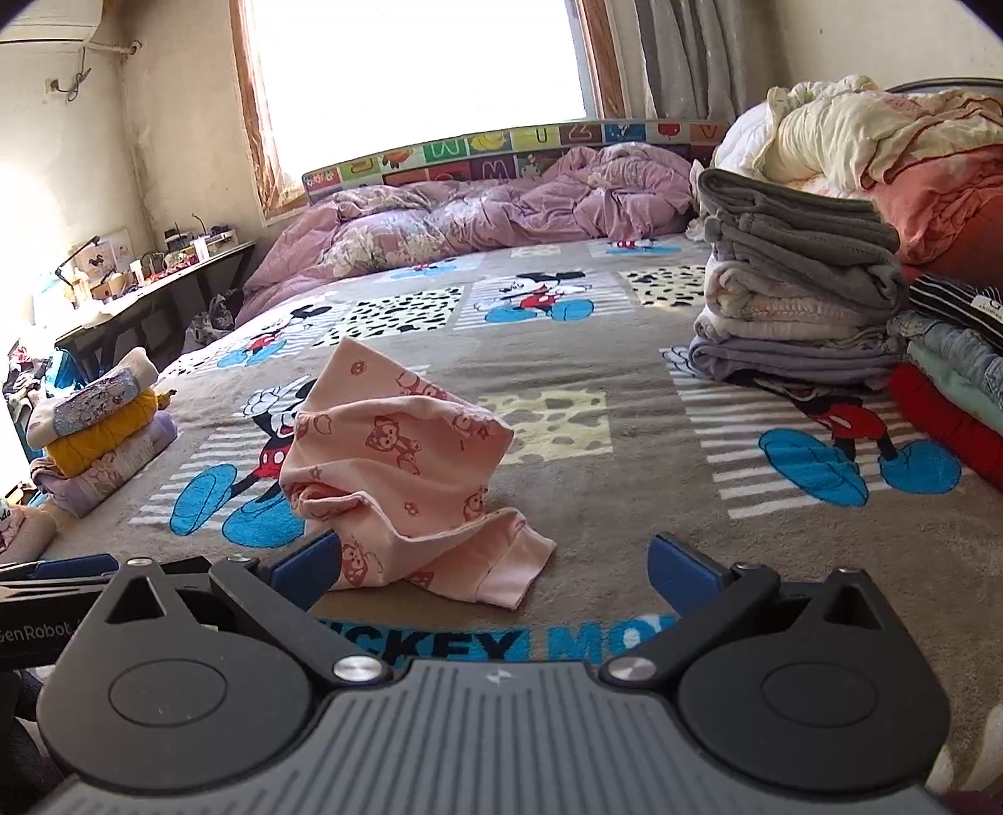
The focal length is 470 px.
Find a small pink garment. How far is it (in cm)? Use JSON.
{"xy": [392, 462], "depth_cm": 35.8}
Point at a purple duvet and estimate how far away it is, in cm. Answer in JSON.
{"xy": [628, 190], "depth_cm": 131.2}
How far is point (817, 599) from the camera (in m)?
0.066
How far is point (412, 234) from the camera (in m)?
1.429
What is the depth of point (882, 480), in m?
0.297
